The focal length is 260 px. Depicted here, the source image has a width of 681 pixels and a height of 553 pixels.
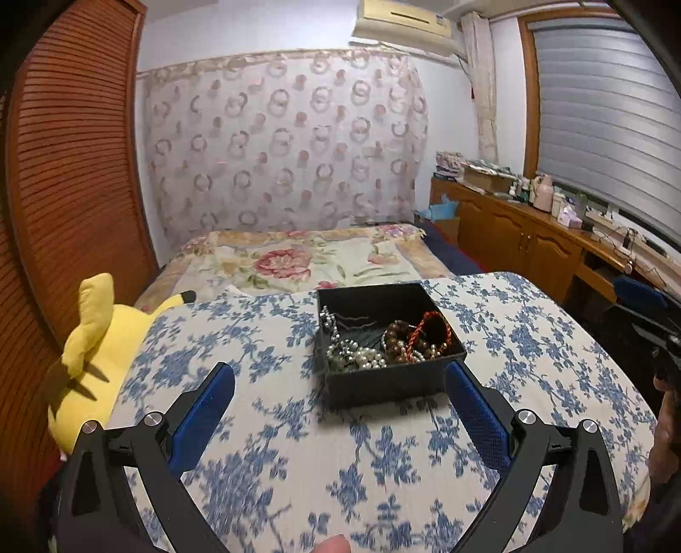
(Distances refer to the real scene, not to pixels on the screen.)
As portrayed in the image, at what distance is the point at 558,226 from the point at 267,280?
1.498m

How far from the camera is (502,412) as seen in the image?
0.224 feet

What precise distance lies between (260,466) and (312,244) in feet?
3.855

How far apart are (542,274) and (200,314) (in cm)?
156.2

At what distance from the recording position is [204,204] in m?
1.807

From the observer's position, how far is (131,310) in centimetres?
47.2

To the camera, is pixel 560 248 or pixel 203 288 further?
pixel 560 248

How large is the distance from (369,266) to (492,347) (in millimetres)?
830

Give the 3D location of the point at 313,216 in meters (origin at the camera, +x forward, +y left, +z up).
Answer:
(2.086, 0.213, 0.597)

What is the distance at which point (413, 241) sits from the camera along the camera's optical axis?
1307 mm

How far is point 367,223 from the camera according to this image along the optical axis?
220.6 centimetres

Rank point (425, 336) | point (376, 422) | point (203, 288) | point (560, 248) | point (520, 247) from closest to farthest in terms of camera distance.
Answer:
point (376, 422), point (425, 336), point (203, 288), point (560, 248), point (520, 247)

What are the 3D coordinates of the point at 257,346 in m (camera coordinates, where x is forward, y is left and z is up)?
(0.302, 0.100, -0.069)

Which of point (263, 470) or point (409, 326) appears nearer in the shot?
point (263, 470)

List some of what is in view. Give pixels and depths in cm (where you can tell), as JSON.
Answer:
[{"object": "flowered bed", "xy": [298, 260], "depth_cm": 114.9}, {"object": "black open box", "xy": [375, 385], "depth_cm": 21.4}, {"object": "yellow plush toy", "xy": [98, 353]}, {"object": "red cord bracelet", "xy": [420, 327]}, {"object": "cluttered wooden cabinet", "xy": [532, 230], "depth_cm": 117.9}, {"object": "pearl string", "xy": [366, 357]}]

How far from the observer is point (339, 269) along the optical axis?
108.7cm

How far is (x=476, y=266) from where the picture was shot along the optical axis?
42.22 inches

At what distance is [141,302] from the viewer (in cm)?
75.4
